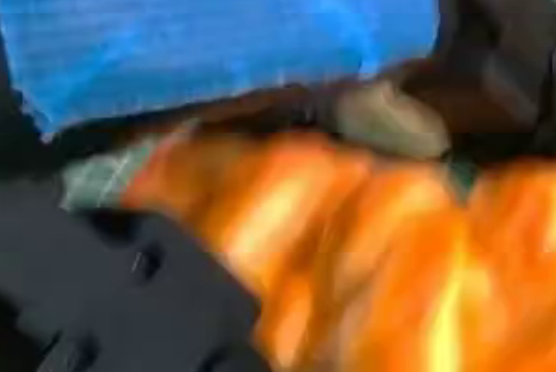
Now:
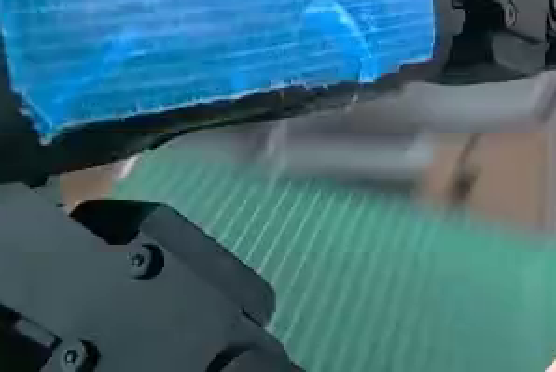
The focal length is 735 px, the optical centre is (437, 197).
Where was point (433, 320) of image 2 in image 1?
out of view
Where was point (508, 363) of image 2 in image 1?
out of view
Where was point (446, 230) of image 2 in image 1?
out of view
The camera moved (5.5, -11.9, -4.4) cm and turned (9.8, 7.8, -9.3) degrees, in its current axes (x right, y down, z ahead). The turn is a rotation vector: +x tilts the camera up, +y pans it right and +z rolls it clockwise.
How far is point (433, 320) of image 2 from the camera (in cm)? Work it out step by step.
Same point in image 1: out of view, so can't triangulate
Depth: about 40.0 cm
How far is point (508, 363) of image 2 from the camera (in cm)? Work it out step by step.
Same point in image 1: out of view, so can't triangulate
Depth: about 38.5 cm
